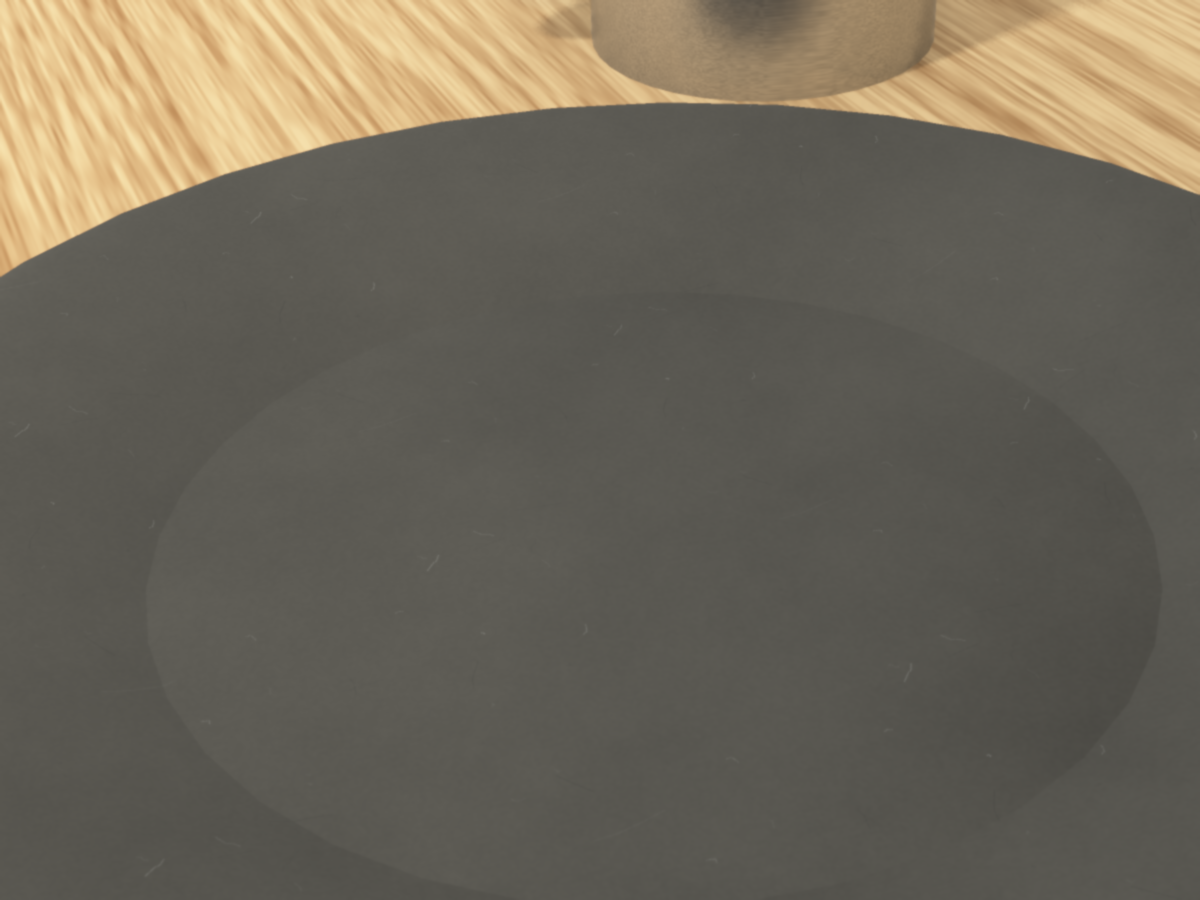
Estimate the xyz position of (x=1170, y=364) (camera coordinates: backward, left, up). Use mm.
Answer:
(-310, -90, 13)

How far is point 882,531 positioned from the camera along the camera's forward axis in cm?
28.5

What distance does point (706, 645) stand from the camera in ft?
0.871

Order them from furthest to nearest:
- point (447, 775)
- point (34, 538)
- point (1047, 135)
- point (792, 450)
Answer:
point (1047, 135) → point (792, 450) → point (34, 538) → point (447, 775)

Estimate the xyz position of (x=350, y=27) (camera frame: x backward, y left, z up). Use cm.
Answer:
(-46.6, 5.9, 10.0)

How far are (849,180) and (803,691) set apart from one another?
0.133 m

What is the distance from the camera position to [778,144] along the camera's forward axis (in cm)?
37.1

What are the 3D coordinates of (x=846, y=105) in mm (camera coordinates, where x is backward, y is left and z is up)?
(-419, -52, 73)

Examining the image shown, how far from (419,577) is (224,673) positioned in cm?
3.2

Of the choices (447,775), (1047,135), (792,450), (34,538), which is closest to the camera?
(447,775)

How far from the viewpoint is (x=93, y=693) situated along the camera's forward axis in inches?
10.14

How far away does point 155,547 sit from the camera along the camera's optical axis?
28.9cm

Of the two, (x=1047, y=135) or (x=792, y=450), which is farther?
(x=1047, y=135)

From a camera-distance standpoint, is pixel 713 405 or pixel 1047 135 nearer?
pixel 713 405

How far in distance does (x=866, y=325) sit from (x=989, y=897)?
134 millimetres

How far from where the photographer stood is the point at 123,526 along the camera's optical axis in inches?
11.44

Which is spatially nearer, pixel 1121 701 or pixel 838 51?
pixel 1121 701

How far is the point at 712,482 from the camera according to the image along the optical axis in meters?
0.297

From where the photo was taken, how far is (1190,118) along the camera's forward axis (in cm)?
40.7

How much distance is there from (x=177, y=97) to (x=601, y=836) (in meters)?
0.252

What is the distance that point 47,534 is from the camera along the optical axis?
0.284 m

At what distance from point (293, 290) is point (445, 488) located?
0.061m

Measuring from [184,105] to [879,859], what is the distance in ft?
0.871
